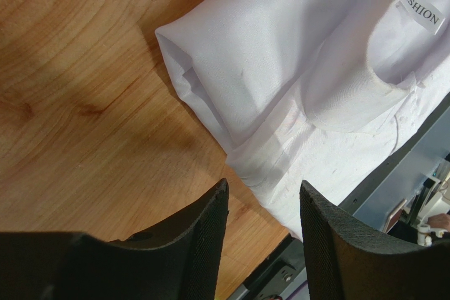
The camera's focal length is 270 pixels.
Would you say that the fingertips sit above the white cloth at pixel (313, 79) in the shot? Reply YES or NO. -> NO
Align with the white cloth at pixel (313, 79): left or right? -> right
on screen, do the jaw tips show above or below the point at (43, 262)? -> above
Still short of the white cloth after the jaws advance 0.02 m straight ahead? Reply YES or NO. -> YES
